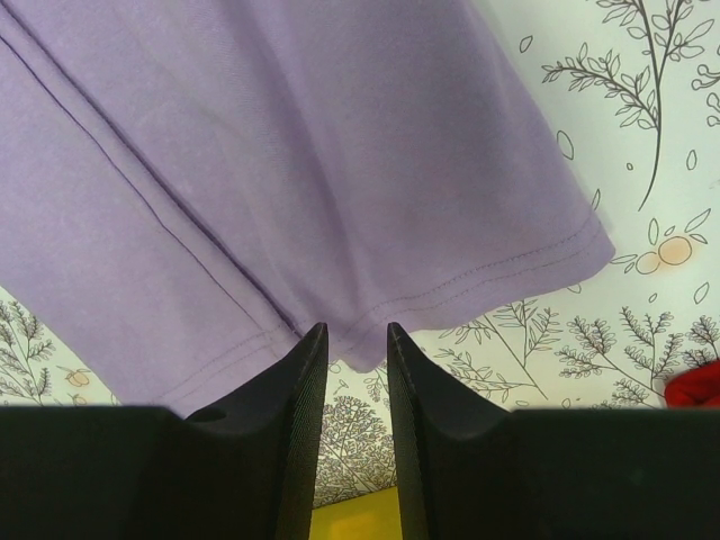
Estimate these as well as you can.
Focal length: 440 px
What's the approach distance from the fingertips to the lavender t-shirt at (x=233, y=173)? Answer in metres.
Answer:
Around 0.058 metres.
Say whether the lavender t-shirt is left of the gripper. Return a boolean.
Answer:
True
